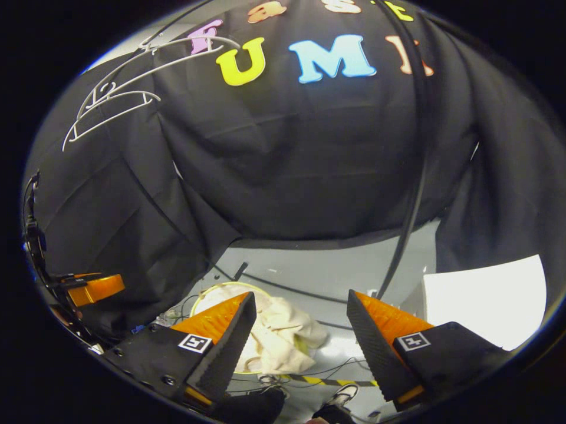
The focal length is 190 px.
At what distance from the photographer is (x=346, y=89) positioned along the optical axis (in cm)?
57.2

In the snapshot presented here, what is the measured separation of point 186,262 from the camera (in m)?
0.969

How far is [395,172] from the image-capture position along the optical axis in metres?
0.741

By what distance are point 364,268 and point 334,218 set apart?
0.347 meters

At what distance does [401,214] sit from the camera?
0.880 meters

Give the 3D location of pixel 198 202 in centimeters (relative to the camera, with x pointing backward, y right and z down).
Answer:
(-109.7, -52.9, -7.1)

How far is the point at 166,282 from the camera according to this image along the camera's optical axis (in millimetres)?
845

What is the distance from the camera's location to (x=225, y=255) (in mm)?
1176

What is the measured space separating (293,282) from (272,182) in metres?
0.581

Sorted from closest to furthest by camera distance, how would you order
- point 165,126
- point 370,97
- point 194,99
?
1. point 370,97
2. point 194,99
3. point 165,126

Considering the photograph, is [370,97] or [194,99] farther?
[194,99]

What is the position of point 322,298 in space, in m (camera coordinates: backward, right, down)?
(-0.769, 0.173, 0.452)

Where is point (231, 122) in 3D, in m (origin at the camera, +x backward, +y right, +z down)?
(-0.785, -0.257, -0.486)

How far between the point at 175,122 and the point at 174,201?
0.525 meters

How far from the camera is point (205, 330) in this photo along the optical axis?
0.082 metres

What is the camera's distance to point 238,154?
0.875m

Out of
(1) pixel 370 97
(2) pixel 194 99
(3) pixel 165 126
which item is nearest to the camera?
(1) pixel 370 97

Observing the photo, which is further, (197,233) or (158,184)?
(197,233)

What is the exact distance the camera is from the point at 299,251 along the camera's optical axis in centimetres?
106.0

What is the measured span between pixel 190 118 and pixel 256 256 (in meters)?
0.989

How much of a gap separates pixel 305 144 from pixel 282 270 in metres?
0.728

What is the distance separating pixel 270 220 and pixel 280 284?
0.413 m
